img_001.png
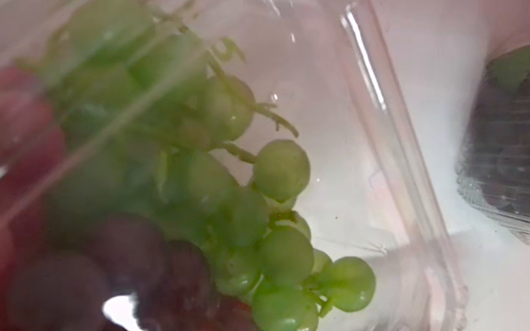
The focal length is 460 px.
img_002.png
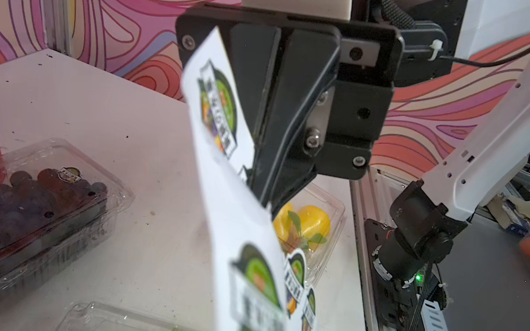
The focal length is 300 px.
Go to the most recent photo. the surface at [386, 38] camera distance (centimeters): 13.3
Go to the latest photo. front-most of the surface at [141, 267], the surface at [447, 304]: surface at [141, 267]
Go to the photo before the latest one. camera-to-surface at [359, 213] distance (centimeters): 23.6
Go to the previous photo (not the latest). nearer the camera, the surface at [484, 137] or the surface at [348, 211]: surface at [348, 211]
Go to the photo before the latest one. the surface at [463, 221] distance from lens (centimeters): 30.4
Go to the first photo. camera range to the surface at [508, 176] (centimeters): 26.1
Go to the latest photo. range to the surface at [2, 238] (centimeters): 26.6
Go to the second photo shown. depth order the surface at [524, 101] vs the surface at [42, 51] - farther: surface at [42, 51]
